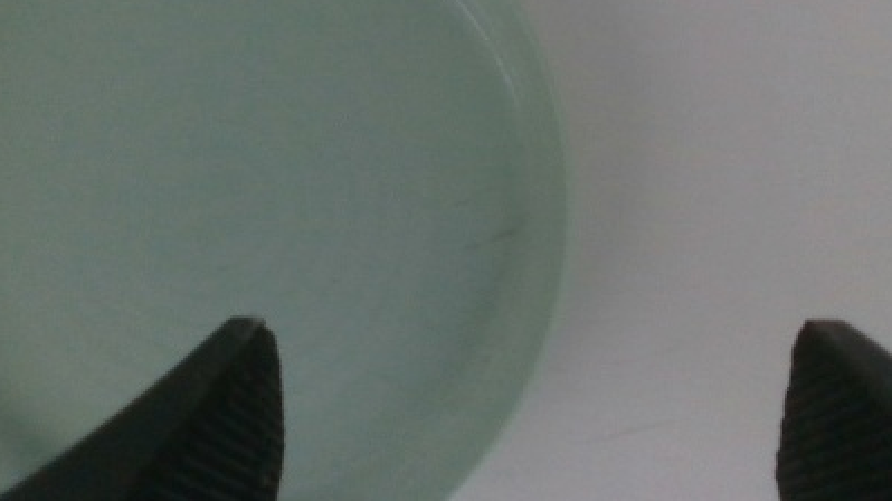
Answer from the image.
how far is the pale mint green bowl at (186, 166) in front of gripper along the direction its pointing
(in inches) Digits only.
5.3
Need the left-right offset of the pale mint green bowl at (186, 166) wrt the fingertips. (in inches) Digits only. Count right as positive.
-3.2
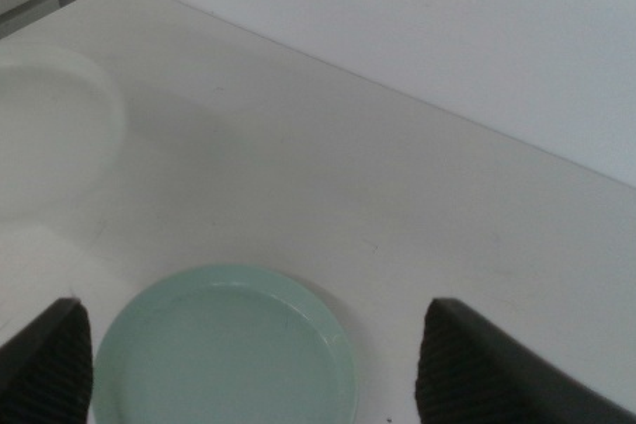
how far is the mint green bowl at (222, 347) in front of gripper along the direction its pointing
(in inches) Digits only.
12.1
Need the left-right offset of the mint green bowl wrt the fingertips. (in inches) Digits only. Use signs: + is right.
-0.4
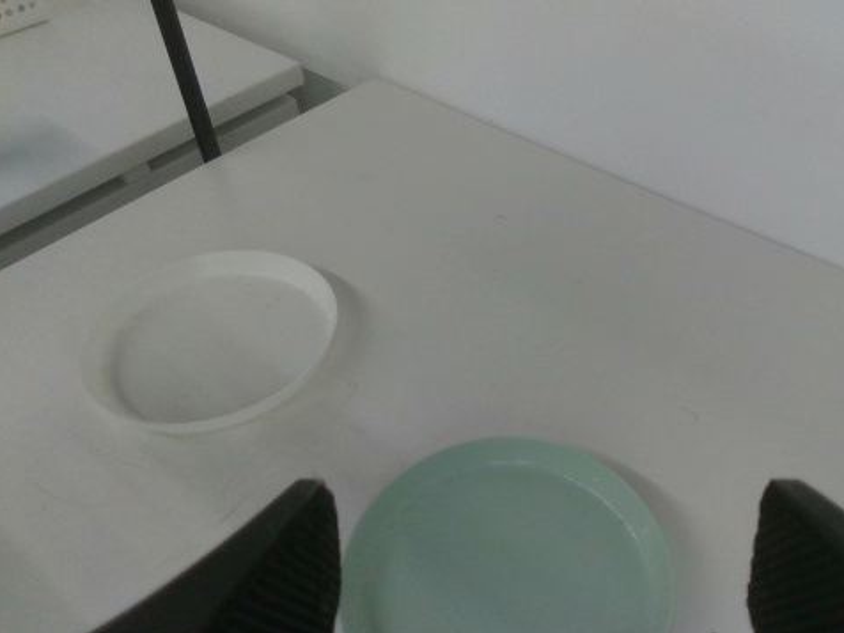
how far is the green bowl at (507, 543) in front of gripper along the direction its pointing
(in inches) Digits only.
12.0
Need the left-right offset of the green bowl wrt the fingertips. (in inches) Digits only. Use signs: + is right.
-0.3
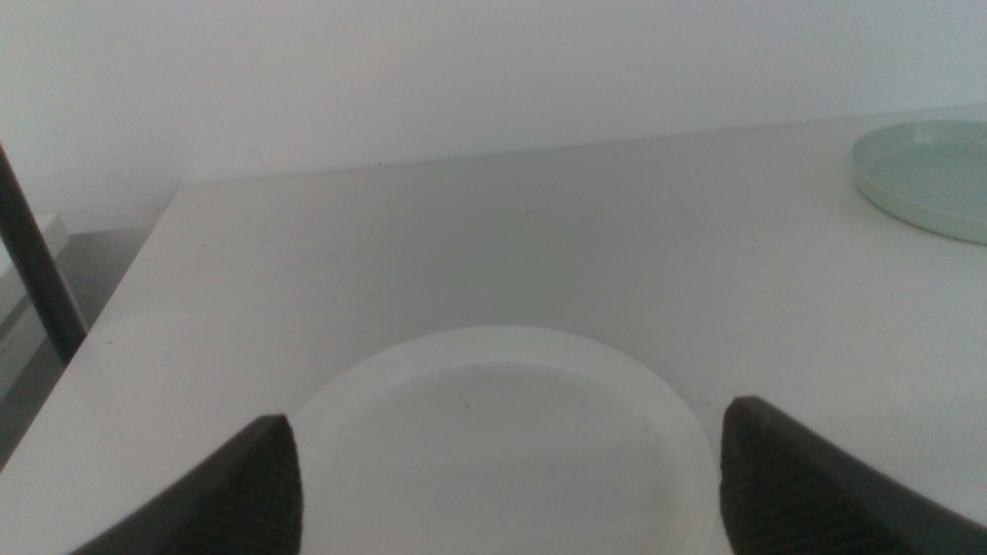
how far is the white bowl at (494, 440) in front of gripper along the direction its pointing
(in inches) Digits only.
6.8
Need the left-right offset of the dark post at (37, 264) wrt the fingertips. (in inches) Digits only. Count right as positive.
-10.4
